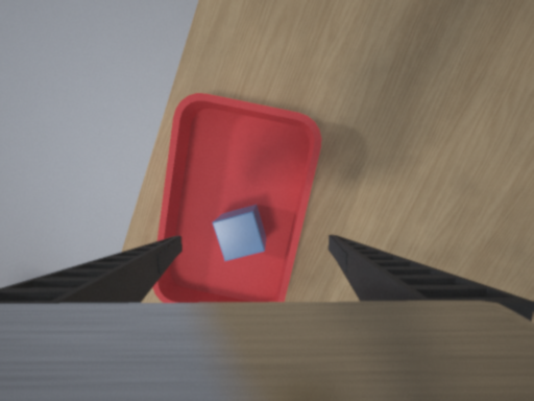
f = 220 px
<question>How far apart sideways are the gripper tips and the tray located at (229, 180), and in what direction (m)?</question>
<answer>0.032 m left</answer>
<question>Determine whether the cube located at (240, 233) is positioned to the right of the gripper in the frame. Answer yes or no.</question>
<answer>no</answer>
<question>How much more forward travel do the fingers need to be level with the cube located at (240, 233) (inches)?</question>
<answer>2.5 in</answer>
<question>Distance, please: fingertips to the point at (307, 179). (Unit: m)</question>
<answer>0.093 m</answer>
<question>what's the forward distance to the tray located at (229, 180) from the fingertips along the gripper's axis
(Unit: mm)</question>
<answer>103 mm</answer>
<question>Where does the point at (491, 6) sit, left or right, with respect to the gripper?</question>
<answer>right</answer>
